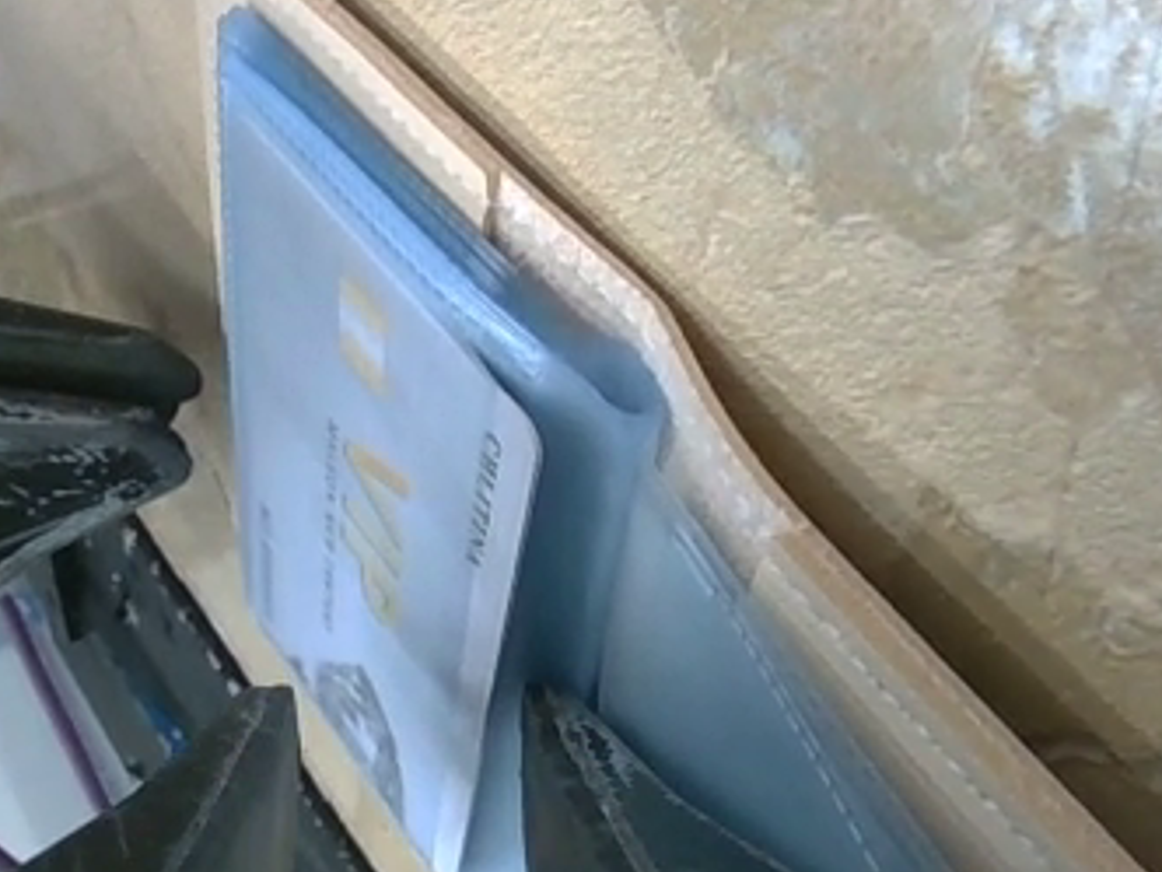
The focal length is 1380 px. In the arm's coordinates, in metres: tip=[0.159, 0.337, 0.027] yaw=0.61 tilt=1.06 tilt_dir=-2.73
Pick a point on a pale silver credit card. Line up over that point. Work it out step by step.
Pale silver credit card: pixel (383, 457)
Spot straight below the gripper: (441, 699)
Gap right in the picture ≈ -0.009 m
Gap up in the picture ≈ 0.027 m
Picture right, in the arm's axes = (cos(yaw), sin(yaw)) = (cos(0.61), sin(0.61)) = (0.820, 0.573)
Picture up, in the arm's axes = (-sin(yaw), cos(yaw)) = (-0.573, 0.820)
Move = gap right × picture right + gap up × picture up = -0.009 × (0.820, 0.573) + 0.027 × (-0.573, 0.820) = (-0.023, 0.017) m
Target = tip + move = (0.159, 0.337) + (-0.023, 0.017) = (0.136, 0.354) m
Length of the move = √((-0.023)² + 0.017²) = 0.029 m
Lined up before the move (within 0.02 m)? 0.029 ≥ 0.02, so no
